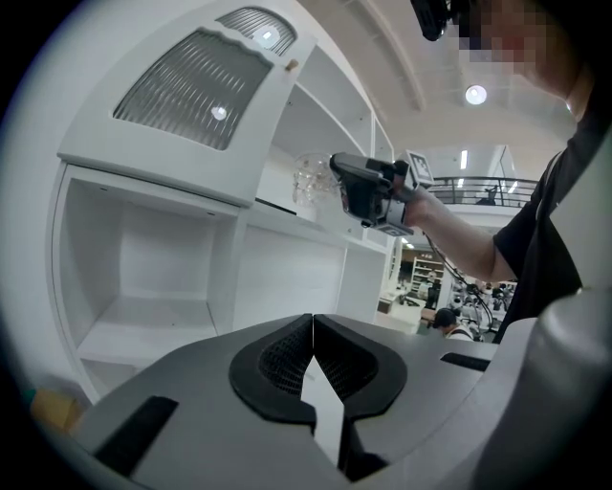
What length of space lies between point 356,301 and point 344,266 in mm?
212

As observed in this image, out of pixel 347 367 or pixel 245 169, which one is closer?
pixel 347 367

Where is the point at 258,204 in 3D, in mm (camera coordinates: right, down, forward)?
(-78, -64, 213)

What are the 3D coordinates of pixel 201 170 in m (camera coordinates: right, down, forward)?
(-0.131, -0.091, 0.141)

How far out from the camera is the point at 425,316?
117.4 centimetres

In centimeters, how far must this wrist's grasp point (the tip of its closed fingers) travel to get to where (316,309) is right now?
66.7

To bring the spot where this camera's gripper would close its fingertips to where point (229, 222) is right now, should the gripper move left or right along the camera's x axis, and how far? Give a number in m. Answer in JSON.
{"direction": "left", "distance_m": 0.145}

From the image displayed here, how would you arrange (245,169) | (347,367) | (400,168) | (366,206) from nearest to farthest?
(347,367)
(245,169)
(400,168)
(366,206)

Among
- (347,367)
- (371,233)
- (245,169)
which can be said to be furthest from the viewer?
(371,233)

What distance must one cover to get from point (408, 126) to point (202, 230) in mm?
5024

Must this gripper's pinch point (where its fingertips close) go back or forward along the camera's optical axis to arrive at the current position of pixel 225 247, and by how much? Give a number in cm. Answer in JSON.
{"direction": "forward", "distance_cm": 12.3}

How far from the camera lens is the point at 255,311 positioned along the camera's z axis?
48.6 cm

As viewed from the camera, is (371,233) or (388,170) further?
(371,233)

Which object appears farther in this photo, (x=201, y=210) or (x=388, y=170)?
(x=388, y=170)

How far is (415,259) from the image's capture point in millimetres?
4069

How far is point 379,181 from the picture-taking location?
0.217 meters

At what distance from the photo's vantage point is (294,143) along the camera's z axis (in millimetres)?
447

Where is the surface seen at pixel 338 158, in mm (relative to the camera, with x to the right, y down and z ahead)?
(49, -142, 214)

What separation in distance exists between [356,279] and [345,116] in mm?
852

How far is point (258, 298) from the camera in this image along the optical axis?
493 millimetres

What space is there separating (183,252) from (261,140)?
0.341 meters

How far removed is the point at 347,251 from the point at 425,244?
4646 millimetres

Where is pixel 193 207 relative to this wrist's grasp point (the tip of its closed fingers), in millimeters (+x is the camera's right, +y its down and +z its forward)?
(-170, -107, 58)

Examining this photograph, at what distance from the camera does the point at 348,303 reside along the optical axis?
78.1 cm

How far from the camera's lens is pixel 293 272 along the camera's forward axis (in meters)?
0.595

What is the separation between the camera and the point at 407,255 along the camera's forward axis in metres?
4.259

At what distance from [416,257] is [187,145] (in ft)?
17.631
